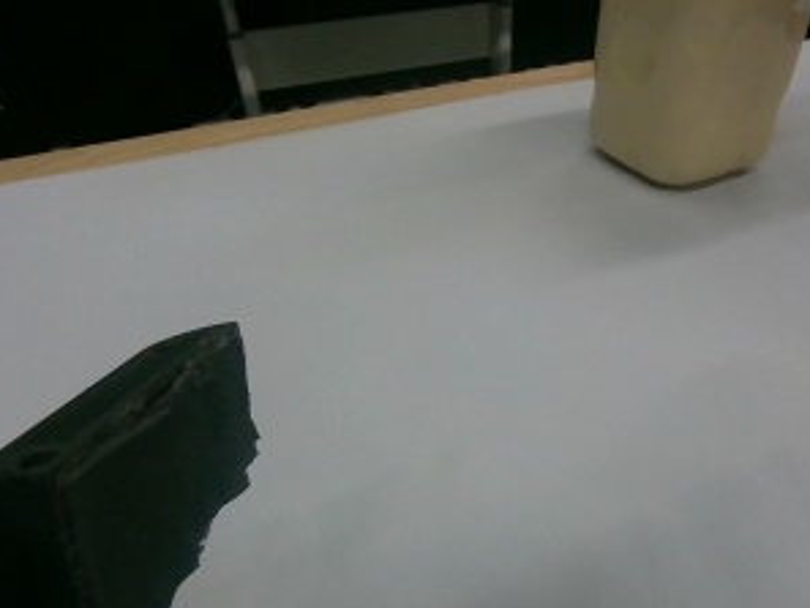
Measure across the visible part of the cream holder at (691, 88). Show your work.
Physical size ≈ 9.8 cm
Edges: (593, 94), (784, 94)
Size in pixels = 784 − 593 = 191 px
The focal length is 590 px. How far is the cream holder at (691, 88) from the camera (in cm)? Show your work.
Distance = focal length × physical size ÷ size in pixels = 590 × 9.8 ÷ 191 = 30.3 cm
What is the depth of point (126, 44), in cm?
136.9
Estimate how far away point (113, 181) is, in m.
0.33
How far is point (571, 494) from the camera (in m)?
0.17
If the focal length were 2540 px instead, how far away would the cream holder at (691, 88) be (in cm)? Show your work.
Distance = focal length × physical size ÷ size in pixels = 2540 × 9.8 ÷ 191 = 130.3 cm
